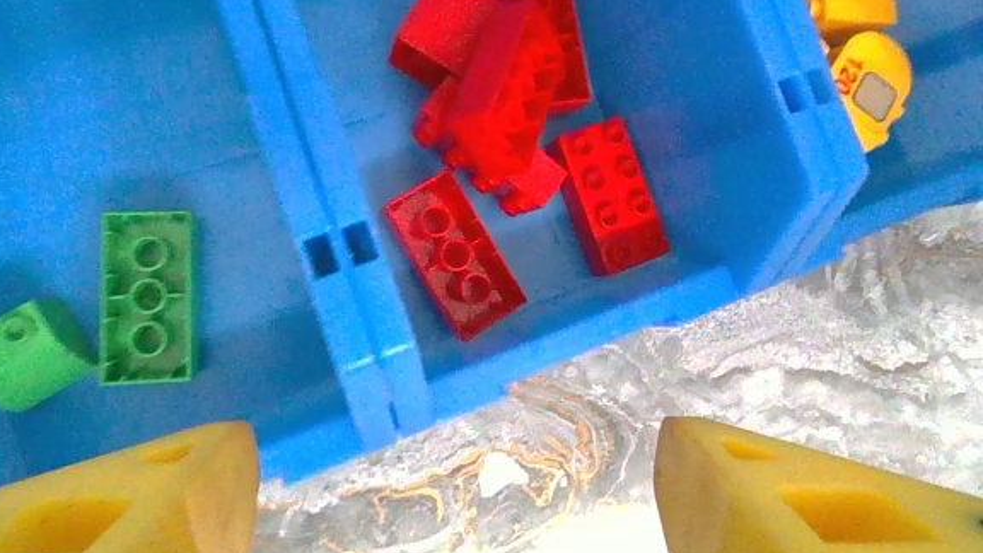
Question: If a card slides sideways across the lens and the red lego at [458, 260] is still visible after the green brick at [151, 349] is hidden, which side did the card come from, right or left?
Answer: left

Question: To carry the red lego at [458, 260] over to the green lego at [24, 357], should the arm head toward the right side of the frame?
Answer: no

